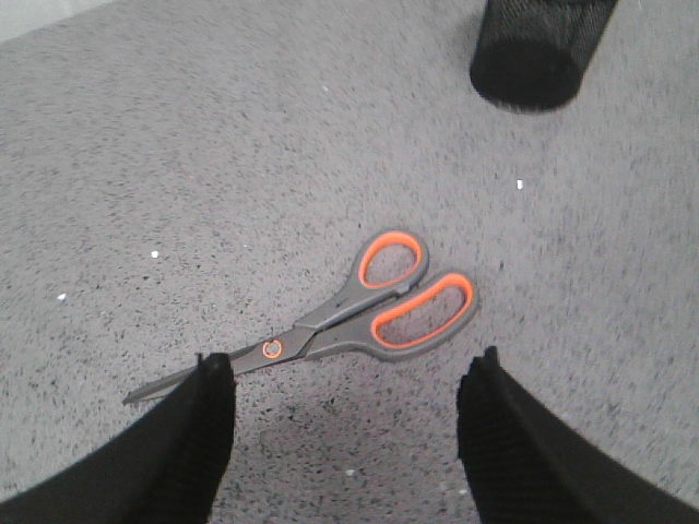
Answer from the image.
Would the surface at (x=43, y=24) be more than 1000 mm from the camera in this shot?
nope

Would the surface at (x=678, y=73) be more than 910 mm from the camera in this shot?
nope

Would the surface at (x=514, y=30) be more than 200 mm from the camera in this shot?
yep

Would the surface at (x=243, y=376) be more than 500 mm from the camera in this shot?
nope

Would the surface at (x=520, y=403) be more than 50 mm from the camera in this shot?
yep

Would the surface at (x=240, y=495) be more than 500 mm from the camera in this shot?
nope

